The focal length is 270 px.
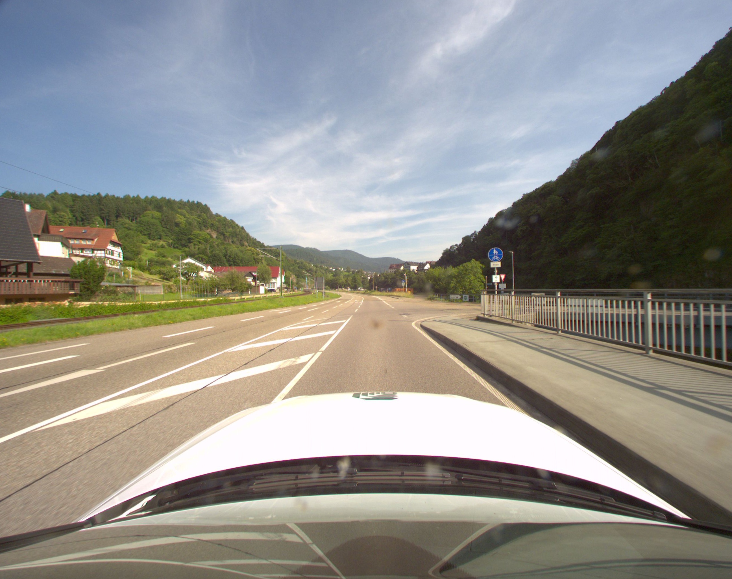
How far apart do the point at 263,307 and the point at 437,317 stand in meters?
16.8

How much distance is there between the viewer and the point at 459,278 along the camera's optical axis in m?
45.9

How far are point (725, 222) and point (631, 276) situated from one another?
18.8 m

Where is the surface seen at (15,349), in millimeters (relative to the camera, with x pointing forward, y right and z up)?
(7792, -10118, -1728)

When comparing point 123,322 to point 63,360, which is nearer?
point 63,360

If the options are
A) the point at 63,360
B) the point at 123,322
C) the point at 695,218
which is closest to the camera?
the point at 63,360

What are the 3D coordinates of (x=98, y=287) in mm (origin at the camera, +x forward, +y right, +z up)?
(33486, -33285, 32)

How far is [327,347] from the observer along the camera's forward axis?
760cm

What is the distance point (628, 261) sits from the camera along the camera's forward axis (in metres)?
70.6

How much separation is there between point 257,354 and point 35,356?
5.77 meters

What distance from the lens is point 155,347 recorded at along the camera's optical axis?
805cm

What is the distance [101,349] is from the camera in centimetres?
784

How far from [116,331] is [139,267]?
85747 millimetres

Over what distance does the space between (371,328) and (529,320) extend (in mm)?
5608

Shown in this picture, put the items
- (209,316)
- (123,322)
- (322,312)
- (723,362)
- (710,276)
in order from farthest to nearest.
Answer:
(710,276) → (322,312) → (209,316) → (123,322) → (723,362)

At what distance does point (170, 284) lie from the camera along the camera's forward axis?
64022 mm

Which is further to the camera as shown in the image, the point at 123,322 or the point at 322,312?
the point at 322,312

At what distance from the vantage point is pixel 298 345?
25.4 feet

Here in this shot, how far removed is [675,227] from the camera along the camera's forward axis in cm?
6887

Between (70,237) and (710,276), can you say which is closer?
(710,276)

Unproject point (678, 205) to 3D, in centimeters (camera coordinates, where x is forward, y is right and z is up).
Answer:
(7082, 7958, 2085)

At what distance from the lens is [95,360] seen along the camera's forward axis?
6526mm

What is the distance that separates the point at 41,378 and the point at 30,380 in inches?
5.0
